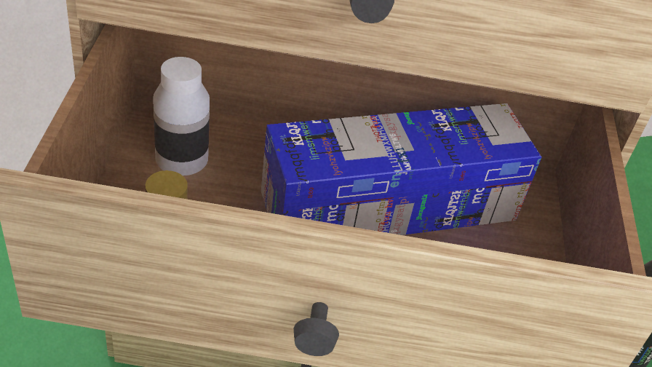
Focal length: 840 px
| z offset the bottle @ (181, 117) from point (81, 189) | 0.154 m. |
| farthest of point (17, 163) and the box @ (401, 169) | Point (17, 163). |
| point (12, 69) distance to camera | 2.510 m. |
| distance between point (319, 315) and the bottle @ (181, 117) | 0.208 m. |
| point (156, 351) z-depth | 0.845 m. |
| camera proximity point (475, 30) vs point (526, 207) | Point (475, 30). |
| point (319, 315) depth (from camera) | 0.507 m. |
